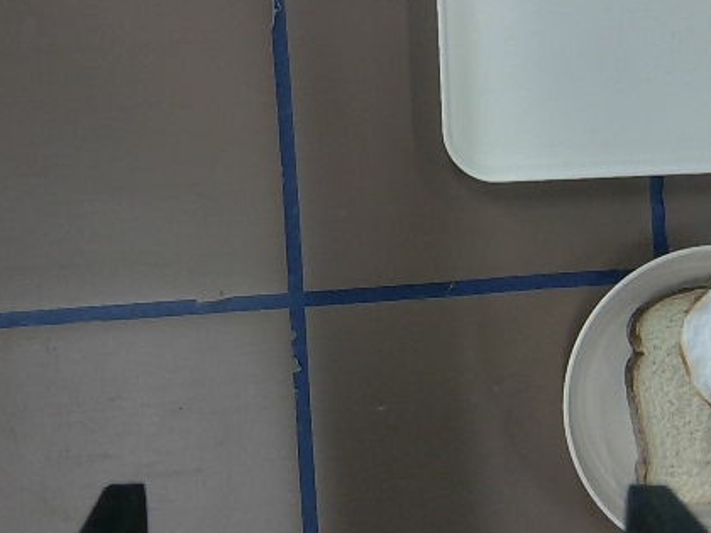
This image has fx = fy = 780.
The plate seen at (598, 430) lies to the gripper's right.
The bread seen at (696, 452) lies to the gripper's right.
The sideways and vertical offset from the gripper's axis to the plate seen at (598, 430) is 16.5 centimeters right and 11.5 centimeters down.
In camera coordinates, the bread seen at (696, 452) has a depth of 49.7 centimeters.
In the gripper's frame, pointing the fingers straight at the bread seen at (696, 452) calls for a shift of 22.4 centimeters right and 12.6 centimeters down.
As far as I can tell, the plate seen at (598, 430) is 50.7 centimeters from the camera.
